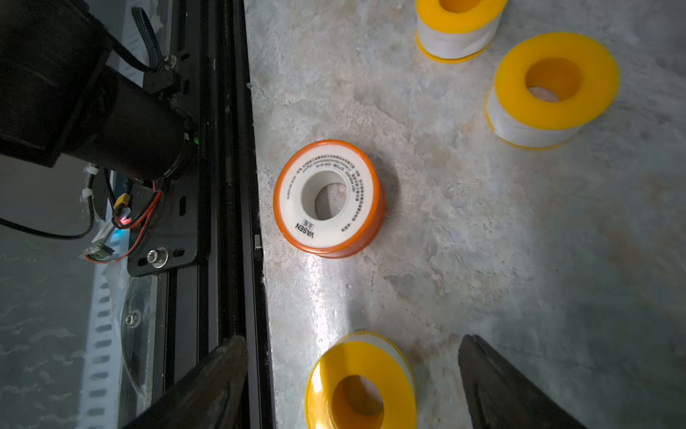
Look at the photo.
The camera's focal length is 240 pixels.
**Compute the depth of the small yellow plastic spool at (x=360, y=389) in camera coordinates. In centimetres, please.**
~13.7 cm.

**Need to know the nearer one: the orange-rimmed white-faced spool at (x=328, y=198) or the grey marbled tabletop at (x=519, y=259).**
The grey marbled tabletop.

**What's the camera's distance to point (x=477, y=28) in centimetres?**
~15.4 cm.

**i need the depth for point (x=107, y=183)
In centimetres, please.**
~20.8 cm.

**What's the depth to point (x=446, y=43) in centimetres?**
~16.4 cm.

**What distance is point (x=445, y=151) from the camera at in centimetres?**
~16.4 cm.

